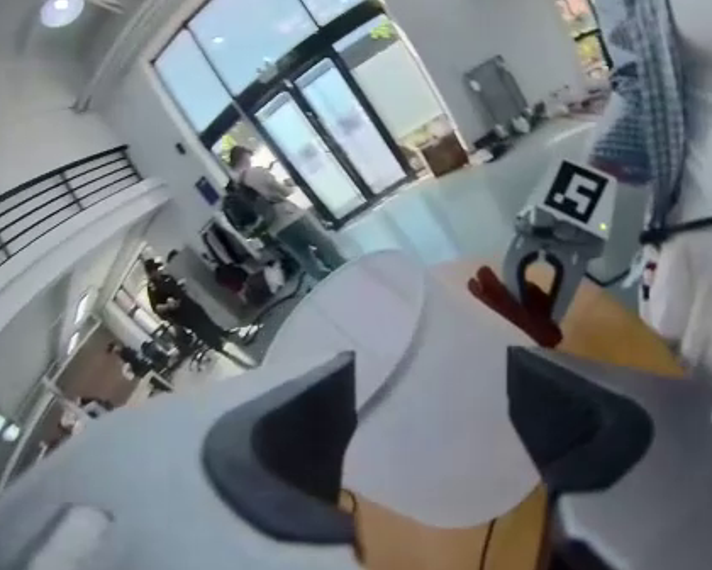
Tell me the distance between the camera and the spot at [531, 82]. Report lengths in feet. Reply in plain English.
Looks like 6.5 feet.

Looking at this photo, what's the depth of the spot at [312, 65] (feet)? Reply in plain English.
That's 8.6 feet.

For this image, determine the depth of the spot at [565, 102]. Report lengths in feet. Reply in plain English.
6.6 feet, roughly.

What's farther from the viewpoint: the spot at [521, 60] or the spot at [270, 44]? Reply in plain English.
Probably the spot at [270, 44].

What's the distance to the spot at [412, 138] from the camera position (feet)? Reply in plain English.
10.0 feet, roughly.

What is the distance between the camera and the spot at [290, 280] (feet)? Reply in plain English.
The depth is 12.6 feet.

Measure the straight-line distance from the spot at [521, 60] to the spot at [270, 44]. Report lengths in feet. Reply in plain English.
Around 10.8 feet, point to point.

